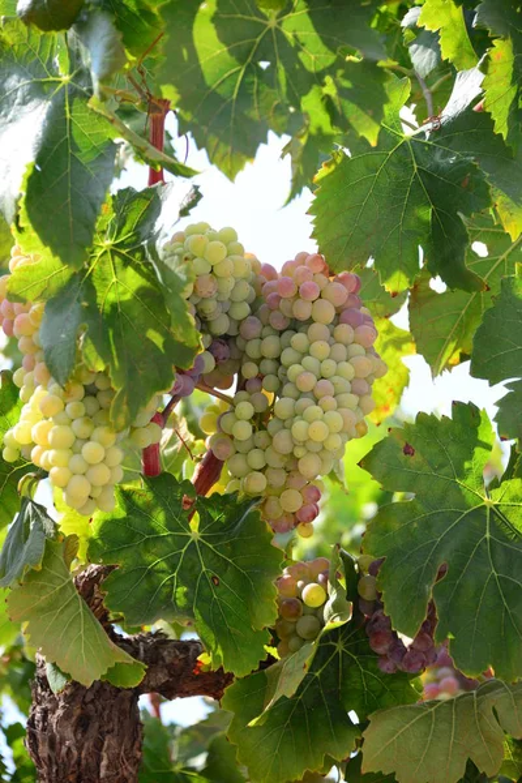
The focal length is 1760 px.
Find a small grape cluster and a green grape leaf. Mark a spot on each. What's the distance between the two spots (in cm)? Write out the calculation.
Small grape cluster: at (298, 389), depth ≈ 110.4 cm
Green grape leaf: at (116, 307), depth ≈ 104.7 cm
Offset across the image ≈ 12.0 cm
Depth offset = 110.4 - 104.7 = 5.7 cm
Total distance = √(offset across the image² + depth offset²) = √(12.0² + 5.7²) = 13.3 cm
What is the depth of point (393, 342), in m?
1.352
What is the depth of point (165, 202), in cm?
104.8
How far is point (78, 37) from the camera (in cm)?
102.7
